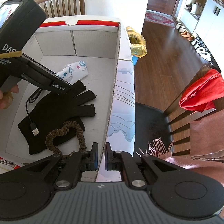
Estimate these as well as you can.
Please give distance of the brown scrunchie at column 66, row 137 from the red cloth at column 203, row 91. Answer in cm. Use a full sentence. In the real scene, the brown scrunchie at column 66, row 137 and the red cloth at column 203, row 91 are separated by 41.3 cm, point to point.
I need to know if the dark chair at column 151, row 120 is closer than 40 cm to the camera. no
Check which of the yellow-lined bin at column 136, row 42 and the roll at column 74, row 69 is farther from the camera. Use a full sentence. Comparing the roll at column 74, row 69 and the yellow-lined bin at column 136, row 42, the more distant object is the yellow-lined bin.
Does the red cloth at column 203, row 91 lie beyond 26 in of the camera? no
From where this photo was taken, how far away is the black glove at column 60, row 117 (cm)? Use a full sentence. Seen from the camera, the black glove at column 60, row 117 lies at a depth of 22.2 cm.
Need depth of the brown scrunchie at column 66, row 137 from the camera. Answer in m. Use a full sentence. The brown scrunchie at column 66, row 137 appears at a camera distance of 0.210 m.
